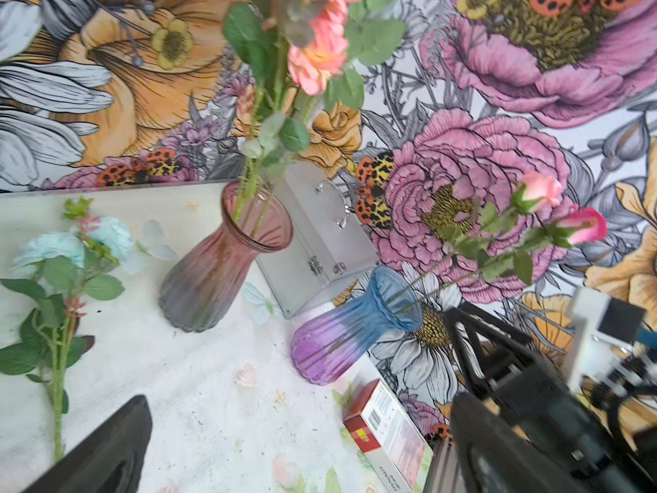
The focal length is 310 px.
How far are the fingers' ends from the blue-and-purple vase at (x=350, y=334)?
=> ~402 mm
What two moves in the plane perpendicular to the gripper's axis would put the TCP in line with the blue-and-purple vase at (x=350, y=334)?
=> 71 mm right; 253 mm down
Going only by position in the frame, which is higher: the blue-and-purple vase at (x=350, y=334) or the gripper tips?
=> the blue-and-purple vase at (x=350, y=334)
